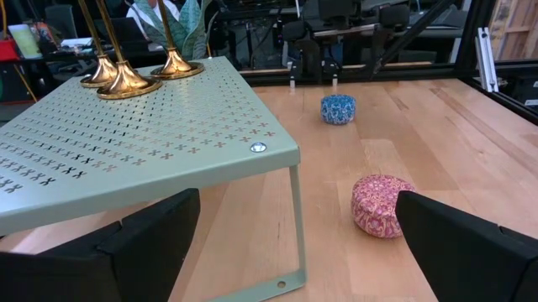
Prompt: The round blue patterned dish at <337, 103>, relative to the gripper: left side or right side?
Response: right

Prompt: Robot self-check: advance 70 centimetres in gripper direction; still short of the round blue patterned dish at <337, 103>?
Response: no

